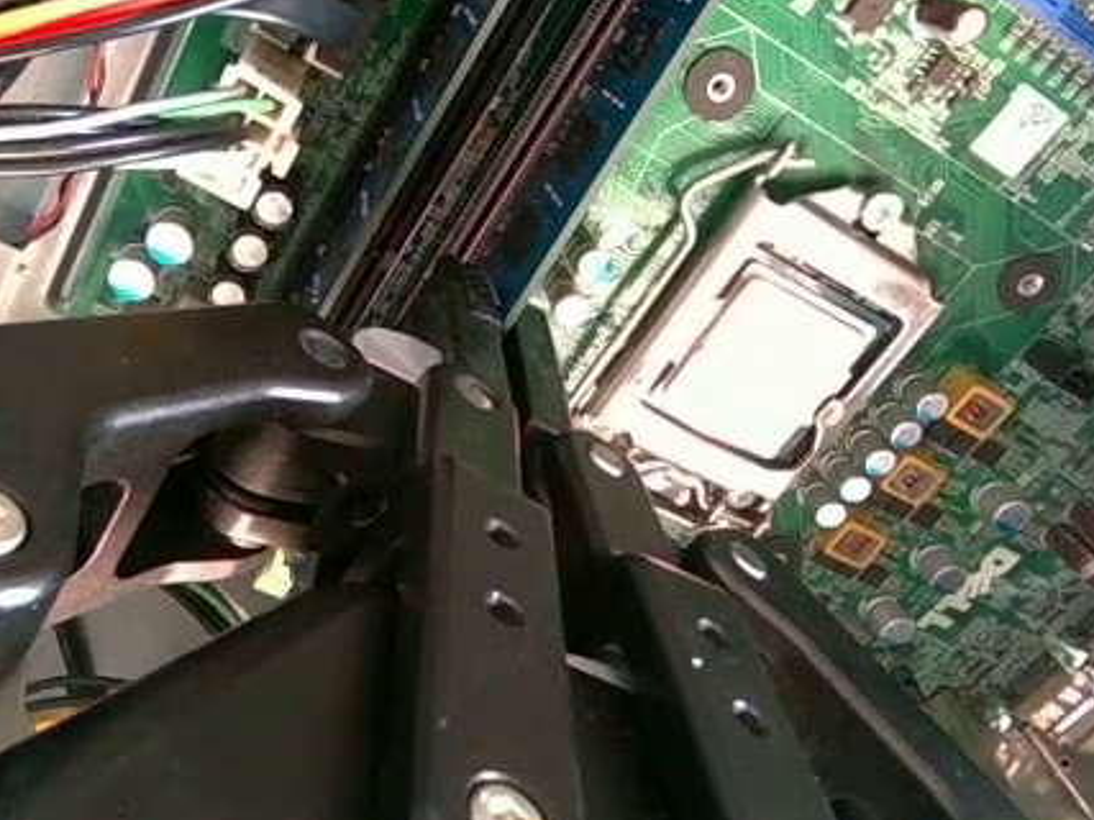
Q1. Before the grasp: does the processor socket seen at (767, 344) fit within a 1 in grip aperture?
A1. No

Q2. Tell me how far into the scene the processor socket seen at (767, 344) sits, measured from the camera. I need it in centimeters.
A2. 18.7 cm

